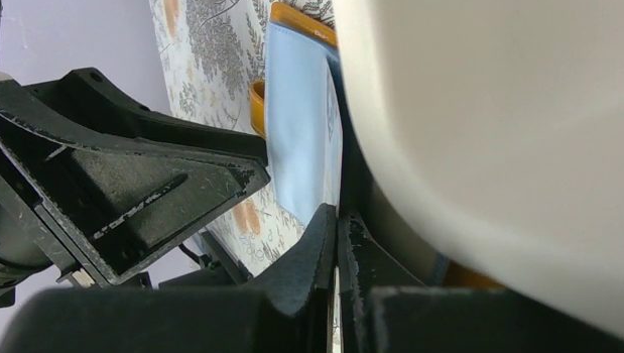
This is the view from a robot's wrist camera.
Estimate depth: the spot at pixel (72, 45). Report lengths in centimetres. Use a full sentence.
Along the camera's viewing axis, the spot at pixel (72, 45) is 60.3 centimetres out.
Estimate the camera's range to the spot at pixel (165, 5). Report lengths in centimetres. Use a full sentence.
Seen from the camera, the spot at pixel (165, 5) lies at a depth of 44.6 centimetres.
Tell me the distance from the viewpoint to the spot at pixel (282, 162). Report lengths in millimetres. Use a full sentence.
The depth of the spot at pixel (282, 162) is 206 millimetres.
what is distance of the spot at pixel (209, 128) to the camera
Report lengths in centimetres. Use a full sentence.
The spot at pixel (209, 128) sits 24.4 centimetres from the camera.
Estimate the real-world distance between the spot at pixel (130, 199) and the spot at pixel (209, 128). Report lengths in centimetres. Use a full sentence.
The direct distance between the spot at pixel (130, 199) and the spot at pixel (209, 128) works out to 6.1 centimetres.
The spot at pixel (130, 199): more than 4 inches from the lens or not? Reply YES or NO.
YES
